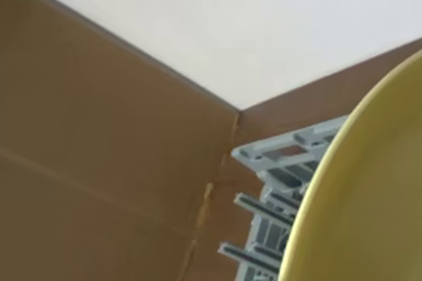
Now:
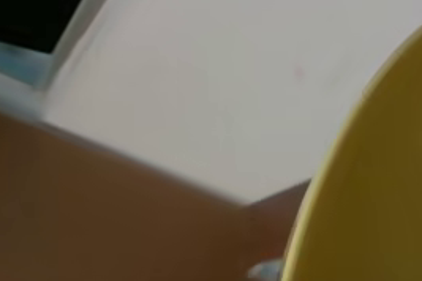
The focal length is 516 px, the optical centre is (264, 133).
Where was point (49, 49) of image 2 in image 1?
out of view
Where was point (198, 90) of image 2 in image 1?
out of view
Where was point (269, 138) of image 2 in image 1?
[267, 32]
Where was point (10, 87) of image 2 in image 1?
out of view
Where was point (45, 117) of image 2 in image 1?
out of view
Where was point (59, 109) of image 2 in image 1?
out of view
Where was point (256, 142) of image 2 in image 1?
[254, 37]
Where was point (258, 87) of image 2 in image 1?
out of view
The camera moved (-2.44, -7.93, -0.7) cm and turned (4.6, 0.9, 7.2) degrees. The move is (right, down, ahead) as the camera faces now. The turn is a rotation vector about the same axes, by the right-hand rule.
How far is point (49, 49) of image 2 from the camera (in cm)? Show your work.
In image 1: out of view, so can't triangulate
Estimated depth ≈ 65.3 cm
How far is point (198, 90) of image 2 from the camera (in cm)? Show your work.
In image 1: out of view, so can't triangulate
Estimated depth ≈ 59.4 cm
